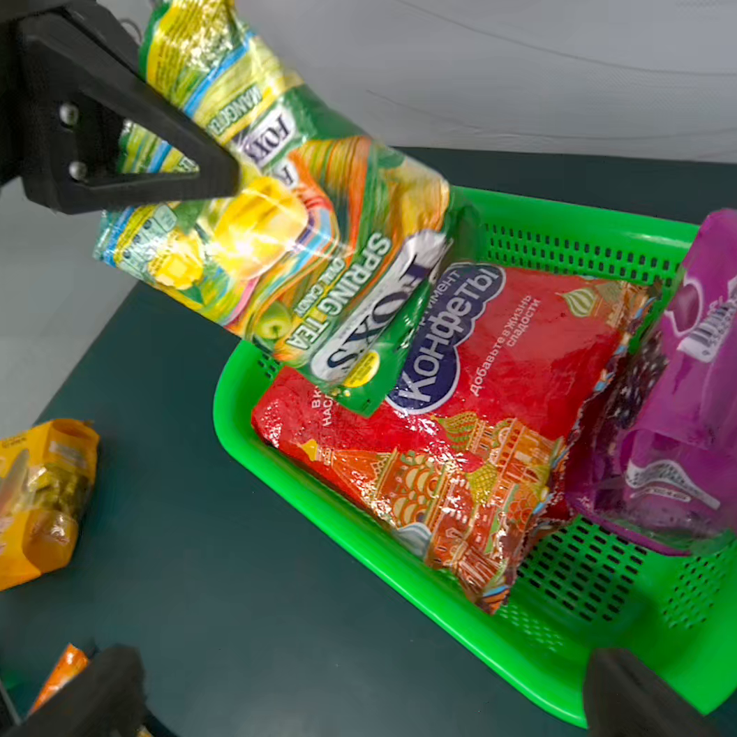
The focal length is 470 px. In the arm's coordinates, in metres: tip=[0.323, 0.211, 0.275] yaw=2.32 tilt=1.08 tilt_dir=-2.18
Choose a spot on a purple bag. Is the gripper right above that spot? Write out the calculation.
Purple bag: at (733, 382)
Where the gripper would land: (506, 722)
Gap right in the image: about 0.125 m
Gap up in the image: about 0.106 m
Image right, in the arm's axes = (cos(yaw), sin(yaw)) = (cos(2.32), sin(2.32)) = (-0.681, 0.732)
Image up, in the arm's axes = (-sin(yaw), cos(yaw)) = (-0.732, -0.681)
Move = gap right * image right + gap up * image up = 0.125 * (-0.681, 0.732) + 0.106 * (-0.732, -0.681) = (-0.163, 0.019) m
New position = tip + move = (0.323, 0.211) + (-0.163, 0.019) = (0.160, 0.230) m
Distance to move = sqrt((-0.163)^2 + 0.019^2) = 0.164 m
Lined up (within 0.02 m)? 0.164 >= 0.02, so no
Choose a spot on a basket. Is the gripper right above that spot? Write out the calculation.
Basket: at (599, 594)
Where the gripper would land: (506, 722)
Gap right in the image: about 0.070 m
Gap up in the image: about 0.067 m
Image right, in the arm's axes = (cos(yaw), sin(yaw)) = (cos(2.32), sin(2.32)) = (-0.681, 0.732)
Image up, in the arm's axes = (-sin(yaw), cos(yaw)) = (-0.732, -0.681)
Move = gap right * image right + gap up * image up = 0.070 * (-0.681, 0.732) + 0.067 * (-0.732, -0.681) = (-0.097, 0.006) m
New position = tip + move = (0.323, 0.211) + (-0.097, 0.006) = (0.226, 0.217) m
Distance to move = sqrt((-0.097)^2 + 0.006^2) = 0.097 m
Lined up (within 0.02 m)? 0.097 >= 0.02, so no
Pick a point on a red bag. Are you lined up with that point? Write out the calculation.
Red bag: at (449, 460)
Where the gripper would land: (506, 722)
Gap right in the image: about -0.004 m
Gap up in the image: about 0.134 m
Image right, in the arm's axes = (cos(yaw), sin(yaw)) = (cos(2.32), sin(2.32)) = (-0.681, 0.732)
Image up, in the arm's axes = (-sin(yaw), cos(yaw)) = (-0.732, -0.681)
Move = gap right * image right + gap up * image up = -0.004 * (-0.681, 0.732) + 0.134 * (-0.732, -0.681) = (-0.095, -0.094) m
New position = tip + move = (0.323, 0.211) + (-0.095, -0.094) = (0.228, 0.117) m
Distance to move = sqrt((-0.095)^2 + (-0.094)^2) = 0.134 m
Lined up (within 0.02 m)? 0.134 >= 0.02, so no
